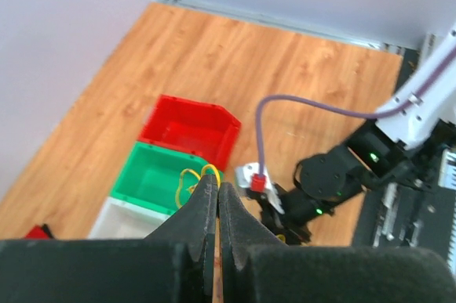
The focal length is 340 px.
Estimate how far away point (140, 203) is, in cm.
60.9
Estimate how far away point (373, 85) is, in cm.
76.2
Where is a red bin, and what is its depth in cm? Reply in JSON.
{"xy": [191, 127], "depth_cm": 76.7}
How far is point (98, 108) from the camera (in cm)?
83.3
